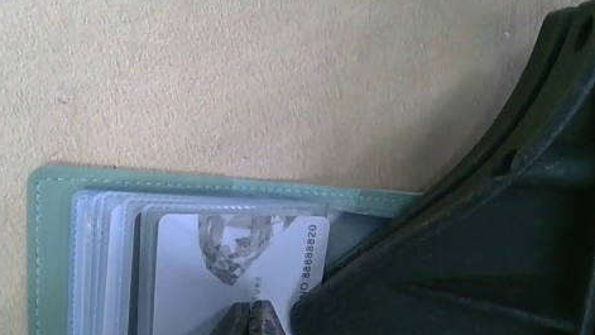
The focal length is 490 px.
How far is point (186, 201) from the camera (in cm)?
14.8
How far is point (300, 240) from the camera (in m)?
0.156
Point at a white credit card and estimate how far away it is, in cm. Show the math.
Position in the image: (217, 261)
Edge pixels: (155, 290), (300, 298)
Size in pixels = √((300 - 155)² + (298 - 290)²) = 145 px
Real size ≈ 4.6 cm
Depth = focal length × real size / size in pixels = 490 × 4.6 / 145 = 15.5 cm
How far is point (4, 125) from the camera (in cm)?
13.2
